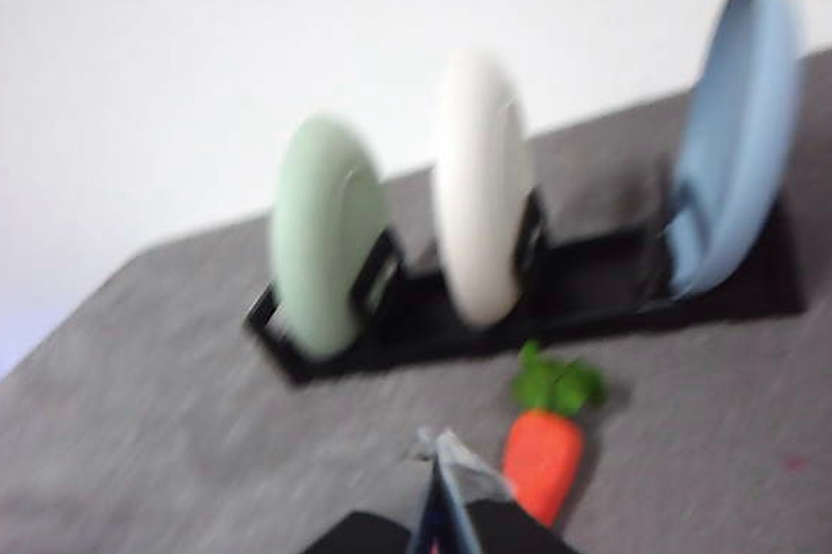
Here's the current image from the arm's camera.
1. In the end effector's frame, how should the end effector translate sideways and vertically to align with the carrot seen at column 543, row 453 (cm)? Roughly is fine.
right: 6cm, down: 12cm
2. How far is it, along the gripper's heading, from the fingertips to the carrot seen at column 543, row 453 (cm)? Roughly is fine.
approximately 19cm
